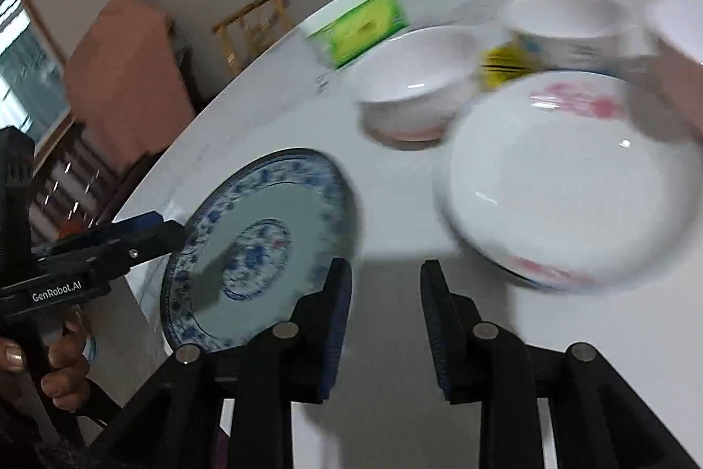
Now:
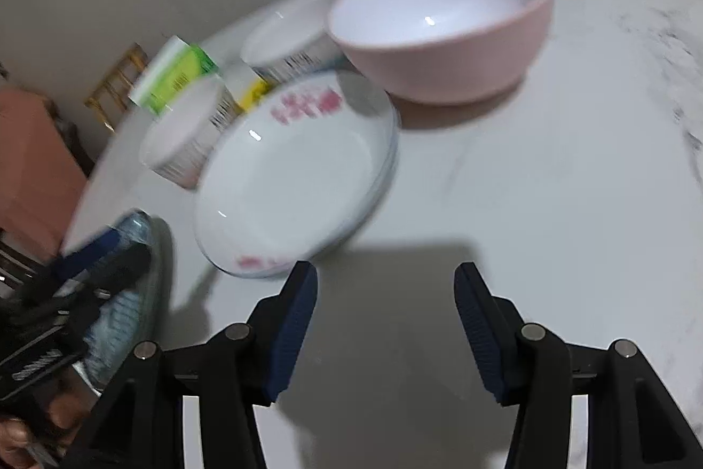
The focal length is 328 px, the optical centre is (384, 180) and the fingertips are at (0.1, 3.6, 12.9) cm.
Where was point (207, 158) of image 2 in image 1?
[453, 118]
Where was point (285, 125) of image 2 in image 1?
[551, 114]
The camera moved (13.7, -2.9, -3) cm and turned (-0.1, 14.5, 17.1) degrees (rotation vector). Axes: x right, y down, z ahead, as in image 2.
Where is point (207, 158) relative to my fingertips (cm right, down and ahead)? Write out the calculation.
Match in image 1: (453, 118)
Lens distortion: too large to triangulate
Depth: about 26.4 cm
Right of the camera: about -16.0 cm
Down from the camera: about -1.9 cm
From the fingertips = (right, down, depth) - fingertips = (-16.0, -1.9, 26.4) - (0.1, 3.6, 12.9) = (-16.1, -5.5, 13.5) cm
Is that point where the fingertips would close? no
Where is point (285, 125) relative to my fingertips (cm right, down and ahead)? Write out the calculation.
Match in image 1: (551, 114)
Lens distortion: too large to triangulate
Depth: about 28.4 cm
Right of the camera: about -9.0 cm
Down from the camera: about -4.9 cm
From the fingertips = (right, down, depth) - fingertips = (-9.0, -4.9, 28.4) - (0.1, 3.6, 12.9) = (-9.1, -8.5, 15.5) cm
Is that point where the fingertips would close? no
